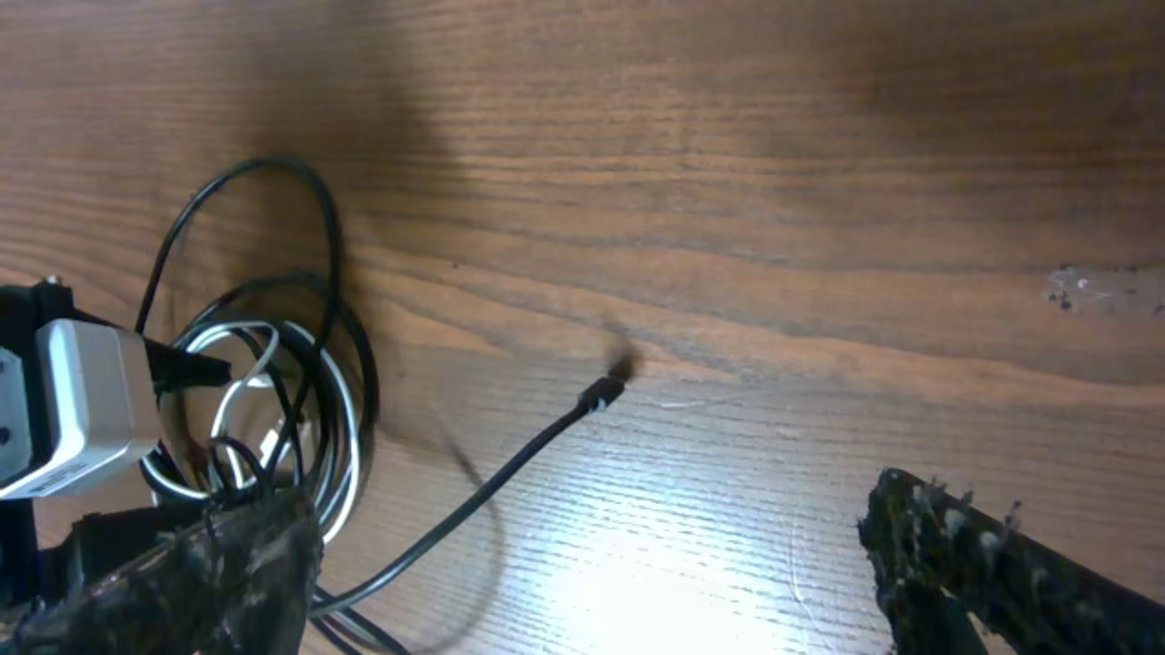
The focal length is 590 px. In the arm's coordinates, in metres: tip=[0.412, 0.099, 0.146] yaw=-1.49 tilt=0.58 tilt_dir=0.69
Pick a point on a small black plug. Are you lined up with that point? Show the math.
Small black plug: at (607, 386)
Spot straight below the gripper: (714, 426)
Gap right in the image ≈ -0.045 m
Gap up in the image ≈ 0.015 m
Image right, in the arm's axes = (cos(yaw), sin(yaw)) = (cos(-1.49), sin(-1.49)) = (0.081, -0.997)
Image up, in the arm's axes = (-sin(yaw), cos(yaw)) = (0.997, 0.081)
Move = gap right · image right + gap up · image up = -0.045 · (0.081, -0.997) + 0.015 · (0.997, 0.081) = (0.011, 0.046) m
Goal = tip + move = (0.412, 0.099) + (0.011, 0.046) = (0.423, 0.145) m
Length of the move = √(0.011² + 0.046²) = 0.047 m
Lined up (within 0.02 m)? 0.047 ≥ 0.02, so no
